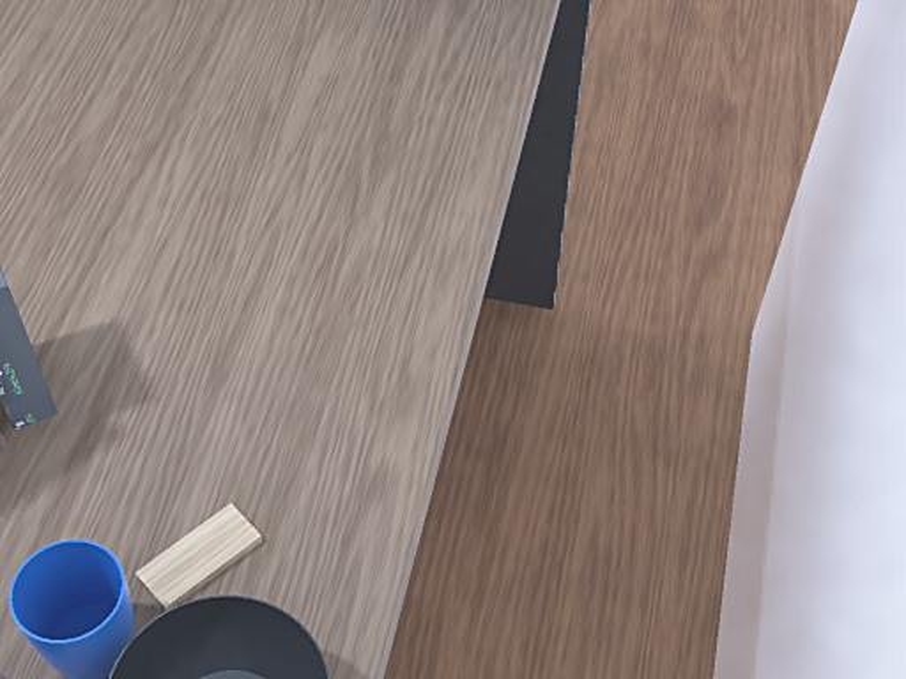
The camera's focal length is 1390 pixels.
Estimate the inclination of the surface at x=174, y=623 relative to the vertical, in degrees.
15

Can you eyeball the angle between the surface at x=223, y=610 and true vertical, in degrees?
16

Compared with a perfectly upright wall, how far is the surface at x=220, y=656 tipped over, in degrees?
39

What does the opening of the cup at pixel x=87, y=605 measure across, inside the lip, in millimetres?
54

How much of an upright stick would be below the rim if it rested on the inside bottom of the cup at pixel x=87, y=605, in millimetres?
62

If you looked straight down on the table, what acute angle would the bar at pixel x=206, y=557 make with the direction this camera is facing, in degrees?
46

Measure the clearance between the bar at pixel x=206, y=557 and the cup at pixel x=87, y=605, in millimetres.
16

